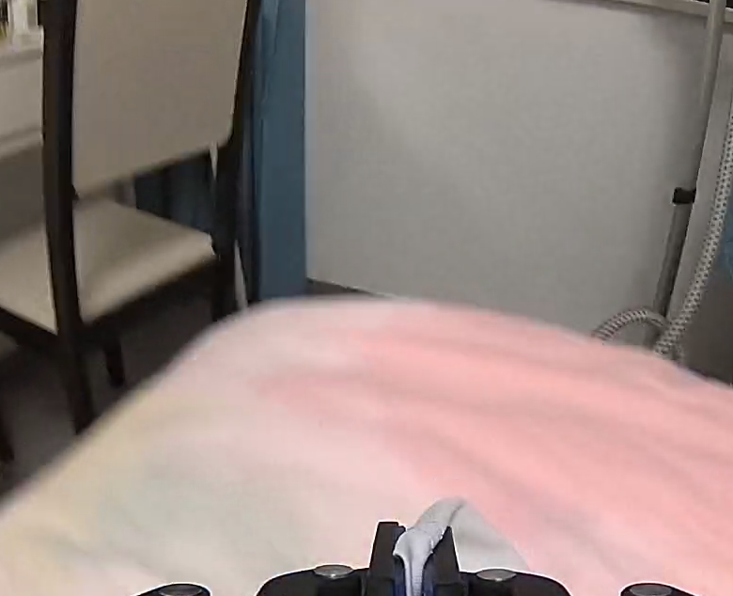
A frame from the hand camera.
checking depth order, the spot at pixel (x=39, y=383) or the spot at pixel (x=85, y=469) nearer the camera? The spot at pixel (x=85, y=469).
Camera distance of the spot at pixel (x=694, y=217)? 117cm.
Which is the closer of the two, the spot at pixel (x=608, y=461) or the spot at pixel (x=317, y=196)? The spot at pixel (x=608, y=461).
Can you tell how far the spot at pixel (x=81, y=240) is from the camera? 110cm.
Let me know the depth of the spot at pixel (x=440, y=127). 149cm.
